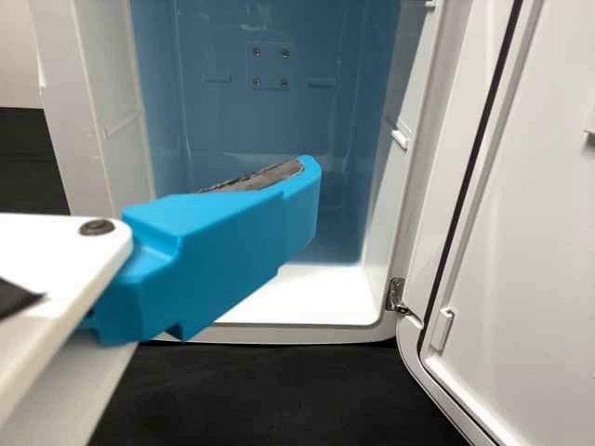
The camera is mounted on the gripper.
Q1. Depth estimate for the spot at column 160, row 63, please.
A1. I'd estimate 15.0 inches.

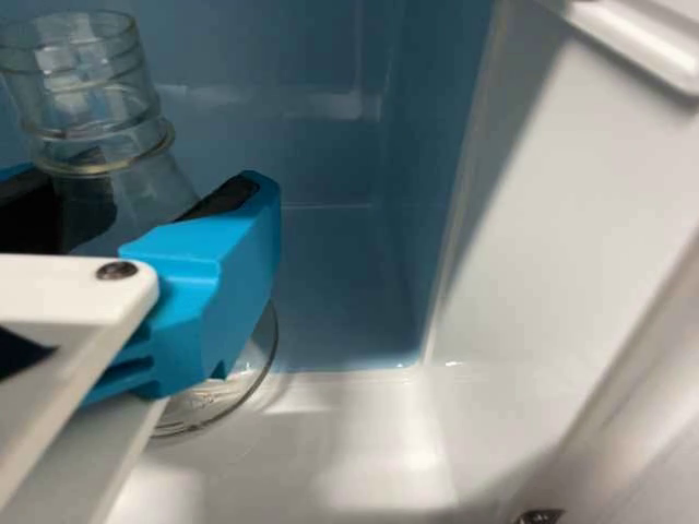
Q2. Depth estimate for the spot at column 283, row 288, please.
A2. I'd estimate 9.6 inches.

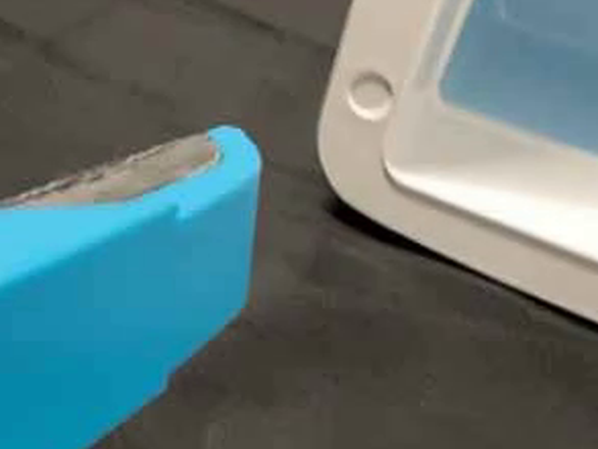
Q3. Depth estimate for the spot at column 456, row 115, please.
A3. I'd estimate 16.9 inches.

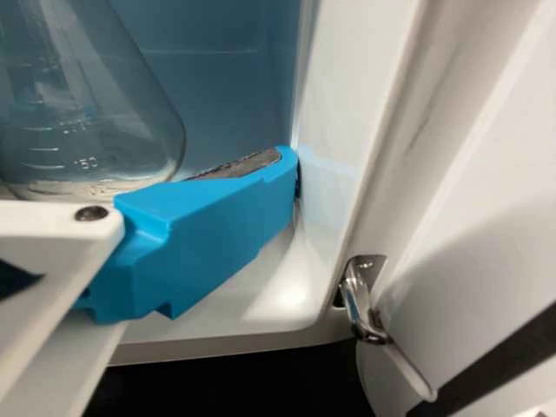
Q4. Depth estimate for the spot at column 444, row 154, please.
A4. I'd estimate 3.0 inches.

